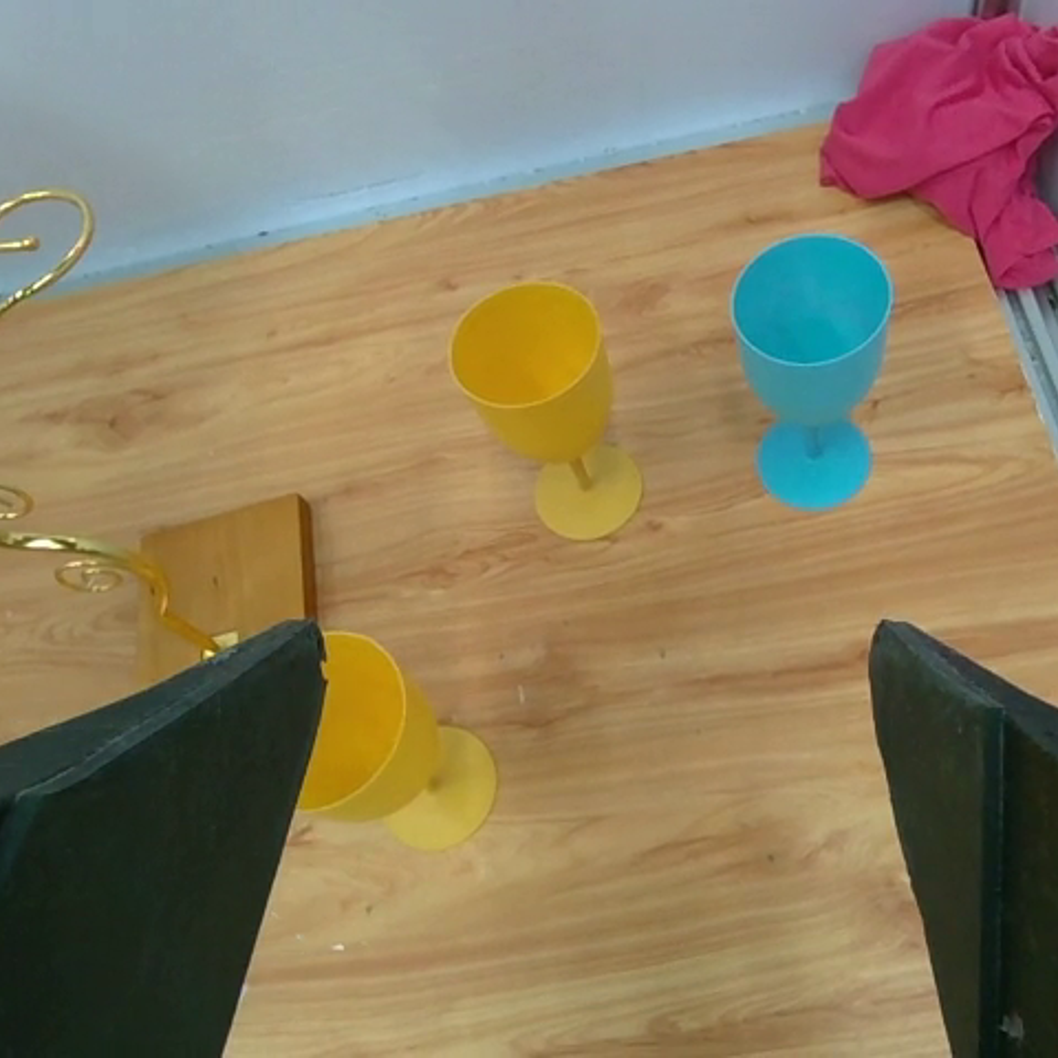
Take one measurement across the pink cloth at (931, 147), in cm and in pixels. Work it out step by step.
Actual size ~ 14.9 cm
Opposite edges: (825, 141), (1036, 153)
Size in the image = sqrt((1036 - 825)**2 + (153 - 141)**2) = 211 px
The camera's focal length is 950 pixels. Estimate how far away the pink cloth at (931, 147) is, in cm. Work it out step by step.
Depth = focal length * actual size / size in the image = 950 * 14.9 / 211 = 67.1 cm
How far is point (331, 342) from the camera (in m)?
0.746
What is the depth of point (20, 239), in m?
0.812
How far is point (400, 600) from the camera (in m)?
0.634
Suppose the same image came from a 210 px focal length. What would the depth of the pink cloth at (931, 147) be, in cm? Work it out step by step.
Depth = focal length * actual size / size in the image = 210 * 14.9 / 211 = 14.8 cm
